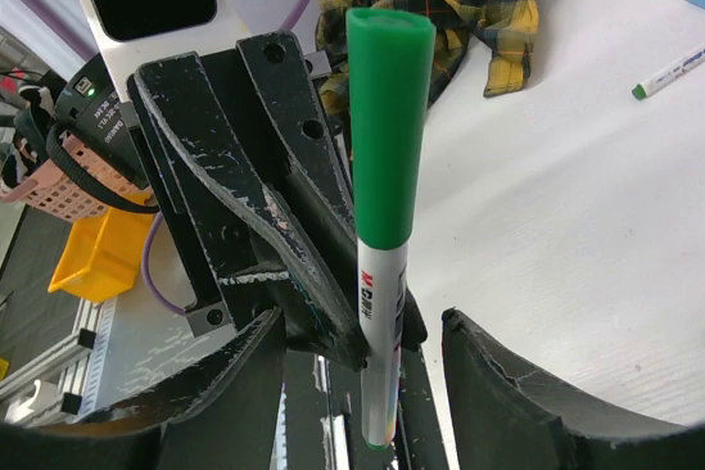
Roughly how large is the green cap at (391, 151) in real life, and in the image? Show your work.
True size ≈ 4.0 cm
Opposite edges: (391, 10), (391, 248)
Size in pixels = 248 − 10 = 238 px
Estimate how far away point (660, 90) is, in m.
0.42
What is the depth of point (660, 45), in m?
0.44
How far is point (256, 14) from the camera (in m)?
0.72
